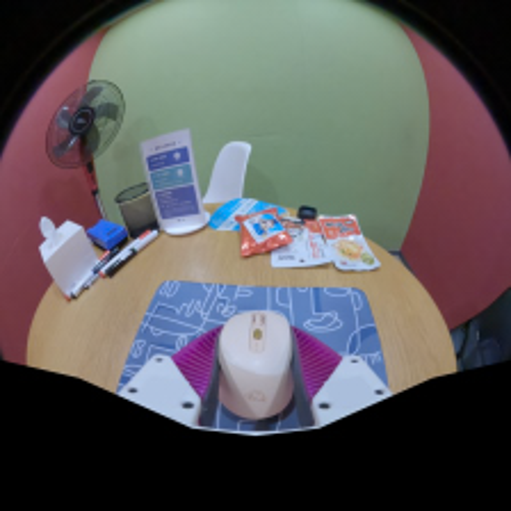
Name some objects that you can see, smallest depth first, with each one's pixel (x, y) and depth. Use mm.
- blue desk mat: [179, 311]; 239 mm
- white sign stand: [167, 160]; 307 mm
- blue box: [106, 233]; 334 mm
- orange snack packet: [261, 231]; 334 mm
- marker pen: [142, 242]; 349 mm
- black mesh pen holder: [135, 204]; 351 mm
- marker pen: [149, 236]; 364 mm
- white plastic chair: [226, 181]; 792 mm

